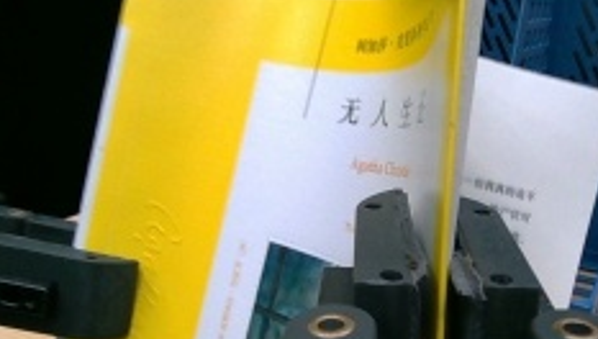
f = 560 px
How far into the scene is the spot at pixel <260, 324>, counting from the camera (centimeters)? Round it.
16 cm.

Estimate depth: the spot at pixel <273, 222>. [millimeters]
156 mm.

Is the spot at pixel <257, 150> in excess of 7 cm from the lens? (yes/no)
Yes.

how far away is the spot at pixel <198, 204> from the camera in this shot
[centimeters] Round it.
16 cm.

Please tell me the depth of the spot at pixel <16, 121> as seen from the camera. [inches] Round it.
49 in.

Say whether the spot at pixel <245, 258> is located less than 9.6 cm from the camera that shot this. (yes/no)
No.

